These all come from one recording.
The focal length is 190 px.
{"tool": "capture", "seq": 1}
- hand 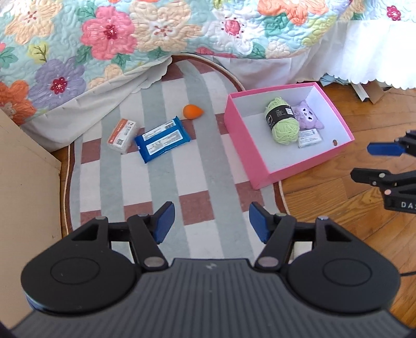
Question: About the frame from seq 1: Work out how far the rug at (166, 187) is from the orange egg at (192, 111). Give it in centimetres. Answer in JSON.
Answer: {"answer_cm": 20.4}

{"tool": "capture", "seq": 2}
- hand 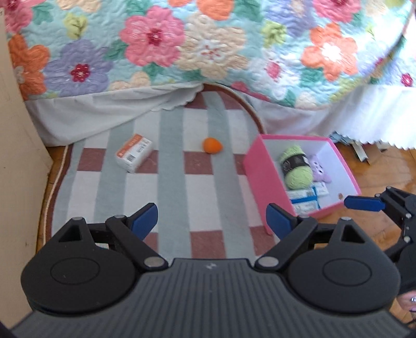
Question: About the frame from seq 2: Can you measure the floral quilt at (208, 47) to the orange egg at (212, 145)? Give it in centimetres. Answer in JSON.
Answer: {"answer_cm": 23.4}

